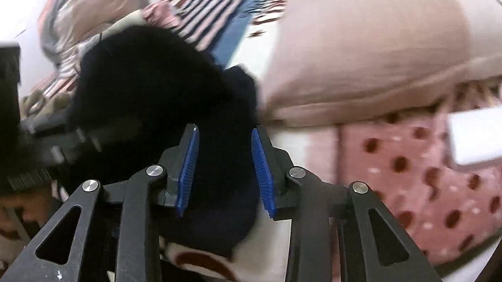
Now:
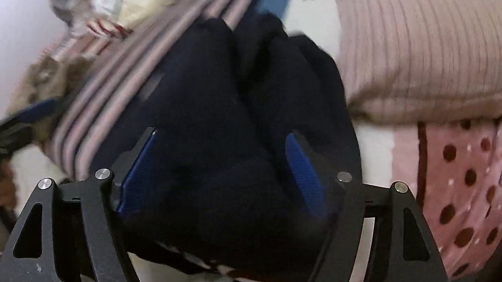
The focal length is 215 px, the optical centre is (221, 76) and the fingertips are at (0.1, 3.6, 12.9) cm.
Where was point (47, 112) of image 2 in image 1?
[40, 134]
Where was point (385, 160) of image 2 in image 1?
[299, 157]
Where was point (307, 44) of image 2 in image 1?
[238, 72]
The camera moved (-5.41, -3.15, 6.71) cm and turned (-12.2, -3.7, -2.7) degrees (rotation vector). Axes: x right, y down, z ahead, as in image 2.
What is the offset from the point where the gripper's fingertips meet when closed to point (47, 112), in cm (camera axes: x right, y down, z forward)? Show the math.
In image 1: (40, 134)
Lens distortion: too large to triangulate
Depth by eye ≈ 19.0 cm
Right of the camera ≈ -20.5 cm
Down from the camera ≈ 4.3 cm
From the fingertips = (right, down, depth) − fingertips = (-20.5, 4.3, 19.0) − (0.1, 3.6, 12.9) = (-20.6, 0.7, 6.1) cm
Would closing now pinch that exact spot? no
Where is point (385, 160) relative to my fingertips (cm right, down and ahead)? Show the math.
In image 1: (299, 157)
Lens distortion: too large to triangulate
Depth by eye ≈ 13.7 cm
Right of the camera ≈ 14.4 cm
Down from the camera ≈ 7.3 cm
From the fingertips = (right, down, depth) − fingertips = (14.4, 7.3, 13.7) − (0.1, 3.6, 12.9) = (14.3, 3.7, 0.8) cm
Would closing now pinch that exact spot? no
